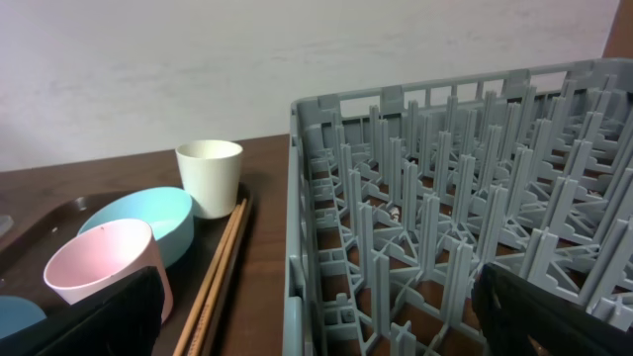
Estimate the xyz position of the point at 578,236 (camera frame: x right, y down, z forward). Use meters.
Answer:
(0.244, 0.056, 0.293)

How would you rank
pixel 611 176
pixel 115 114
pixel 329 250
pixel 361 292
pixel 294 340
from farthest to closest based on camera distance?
pixel 115 114 → pixel 611 176 → pixel 329 250 → pixel 361 292 → pixel 294 340

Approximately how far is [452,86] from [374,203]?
21.0 cm

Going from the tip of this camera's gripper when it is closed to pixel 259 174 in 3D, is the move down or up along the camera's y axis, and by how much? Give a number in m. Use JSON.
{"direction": "up", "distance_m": 0.038}

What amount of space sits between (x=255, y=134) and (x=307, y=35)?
20.2cm

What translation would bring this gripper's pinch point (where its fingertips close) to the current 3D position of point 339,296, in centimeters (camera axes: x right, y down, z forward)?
(2.2, 6.7, 17.7)

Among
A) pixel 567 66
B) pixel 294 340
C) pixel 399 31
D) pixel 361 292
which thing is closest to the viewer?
pixel 294 340

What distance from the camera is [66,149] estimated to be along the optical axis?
618 mm

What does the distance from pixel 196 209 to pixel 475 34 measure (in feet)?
1.688

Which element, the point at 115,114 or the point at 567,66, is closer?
the point at 567,66

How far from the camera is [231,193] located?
387 millimetres

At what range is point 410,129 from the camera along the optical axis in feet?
1.542

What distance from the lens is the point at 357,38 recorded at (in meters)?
0.528

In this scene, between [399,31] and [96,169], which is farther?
[96,169]

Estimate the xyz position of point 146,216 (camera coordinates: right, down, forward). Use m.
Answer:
(-0.203, 0.048, 0.389)

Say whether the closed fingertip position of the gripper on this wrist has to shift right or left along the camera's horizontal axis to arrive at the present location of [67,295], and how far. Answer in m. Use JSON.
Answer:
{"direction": "left", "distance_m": 0.175}

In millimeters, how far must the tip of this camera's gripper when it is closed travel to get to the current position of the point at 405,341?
154

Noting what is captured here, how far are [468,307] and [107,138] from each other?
25.64 inches

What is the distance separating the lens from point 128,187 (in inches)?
20.11

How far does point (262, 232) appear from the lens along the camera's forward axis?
14.71 inches

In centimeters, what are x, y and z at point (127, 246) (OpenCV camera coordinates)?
(-16.6, 6.3, 28.4)

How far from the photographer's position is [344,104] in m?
0.507

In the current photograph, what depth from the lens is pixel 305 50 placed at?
0.537 meters

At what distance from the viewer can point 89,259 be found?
0.892ft

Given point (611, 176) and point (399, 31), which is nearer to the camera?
point (611, 176)

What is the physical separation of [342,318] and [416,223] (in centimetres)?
14.2

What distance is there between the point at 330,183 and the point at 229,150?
0.450ft
